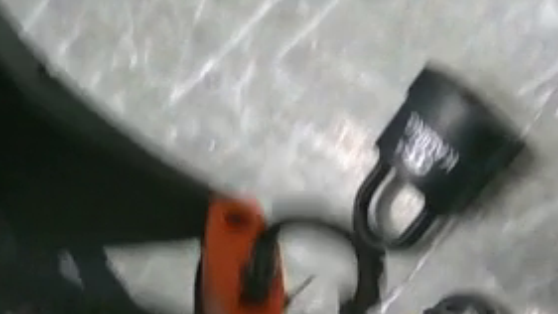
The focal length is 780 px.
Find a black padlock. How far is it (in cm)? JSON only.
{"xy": [449, 142], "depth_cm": 34.8}
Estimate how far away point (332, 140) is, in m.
0.420
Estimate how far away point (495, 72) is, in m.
0.364
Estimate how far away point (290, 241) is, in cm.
43.8
